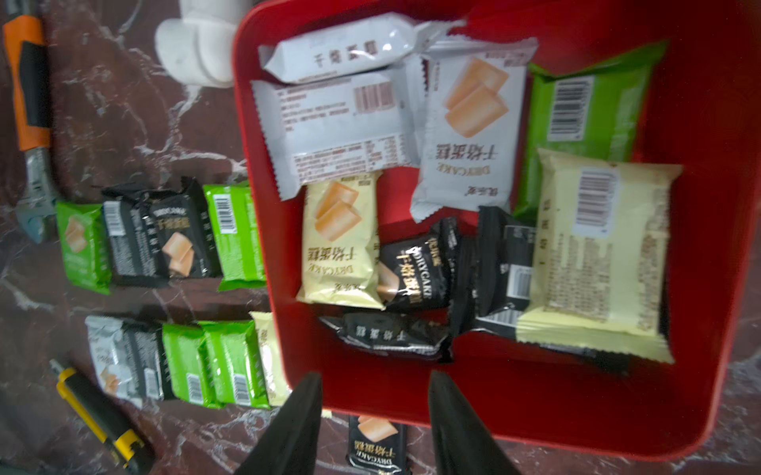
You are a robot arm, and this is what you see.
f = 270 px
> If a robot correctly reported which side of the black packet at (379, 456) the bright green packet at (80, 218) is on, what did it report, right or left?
left
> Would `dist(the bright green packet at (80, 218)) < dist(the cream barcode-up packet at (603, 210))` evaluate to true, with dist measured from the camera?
no
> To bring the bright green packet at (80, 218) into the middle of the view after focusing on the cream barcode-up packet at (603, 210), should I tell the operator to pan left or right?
left
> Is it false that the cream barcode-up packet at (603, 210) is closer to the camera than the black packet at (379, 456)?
no
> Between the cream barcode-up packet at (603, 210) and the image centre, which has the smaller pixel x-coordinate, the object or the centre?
the centre
